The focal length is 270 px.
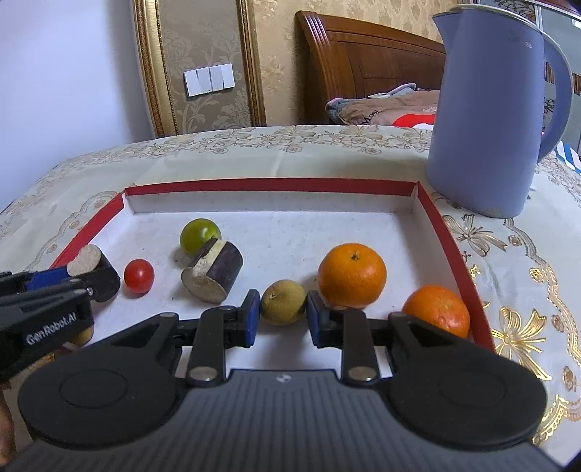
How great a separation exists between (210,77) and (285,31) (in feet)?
1.330

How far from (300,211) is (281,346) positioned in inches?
5.52

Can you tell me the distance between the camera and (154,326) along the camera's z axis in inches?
3.14

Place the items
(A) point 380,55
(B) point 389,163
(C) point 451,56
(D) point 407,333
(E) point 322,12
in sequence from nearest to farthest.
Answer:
(D) point 407,333 < (C) point 451,56 < (B) point 389,163 < (E) point 322,12 < (A) point 380,55

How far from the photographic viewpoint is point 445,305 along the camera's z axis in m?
0.127

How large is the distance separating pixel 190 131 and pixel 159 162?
518 millimetres

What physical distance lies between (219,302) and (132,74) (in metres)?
0.907

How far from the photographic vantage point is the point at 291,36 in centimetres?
91.7

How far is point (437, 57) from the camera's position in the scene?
4.695 feet

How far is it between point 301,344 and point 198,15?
38.17 inches

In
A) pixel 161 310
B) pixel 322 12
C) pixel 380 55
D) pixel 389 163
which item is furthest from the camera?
pixel 380 55

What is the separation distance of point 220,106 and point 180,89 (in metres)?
0.165

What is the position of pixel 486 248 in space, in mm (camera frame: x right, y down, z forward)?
(190, 18, 199)

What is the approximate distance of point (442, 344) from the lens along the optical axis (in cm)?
6.6

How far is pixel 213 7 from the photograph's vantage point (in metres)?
0.662

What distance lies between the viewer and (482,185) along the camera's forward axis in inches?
9.20

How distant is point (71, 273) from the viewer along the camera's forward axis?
0.491ft

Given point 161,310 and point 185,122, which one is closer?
point 161,310

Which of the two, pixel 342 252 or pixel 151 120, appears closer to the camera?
pixel 342 252

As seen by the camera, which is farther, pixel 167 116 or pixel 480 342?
pixel 167 116

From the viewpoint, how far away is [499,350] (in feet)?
0.408

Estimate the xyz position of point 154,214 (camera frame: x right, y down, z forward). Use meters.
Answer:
(-0.145, -0.017, 0.284)

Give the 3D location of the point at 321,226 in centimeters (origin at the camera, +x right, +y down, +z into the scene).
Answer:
(3.5, -0.3, 24.2)
